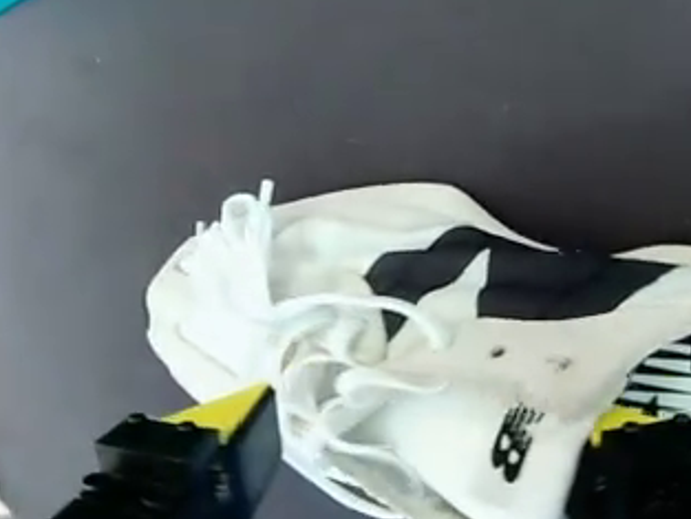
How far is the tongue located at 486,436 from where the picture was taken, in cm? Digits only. 8.7
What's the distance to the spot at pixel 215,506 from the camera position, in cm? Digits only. 7.7
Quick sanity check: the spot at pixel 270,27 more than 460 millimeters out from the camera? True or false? False
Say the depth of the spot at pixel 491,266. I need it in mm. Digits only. 129
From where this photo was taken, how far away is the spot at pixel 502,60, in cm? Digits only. 17.4
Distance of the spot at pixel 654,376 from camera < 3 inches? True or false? False
